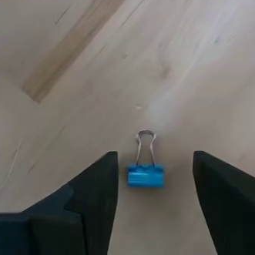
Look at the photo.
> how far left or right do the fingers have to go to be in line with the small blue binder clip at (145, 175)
left 0.5 cm
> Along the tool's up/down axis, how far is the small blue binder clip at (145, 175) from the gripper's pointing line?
down 0.7 cm
